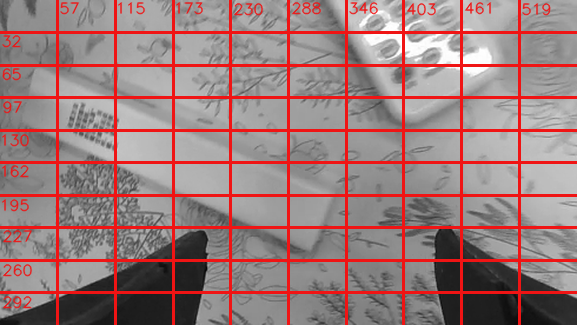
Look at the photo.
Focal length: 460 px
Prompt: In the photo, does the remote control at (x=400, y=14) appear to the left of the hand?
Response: no

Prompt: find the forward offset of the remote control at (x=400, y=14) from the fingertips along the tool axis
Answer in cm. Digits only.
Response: 8.7

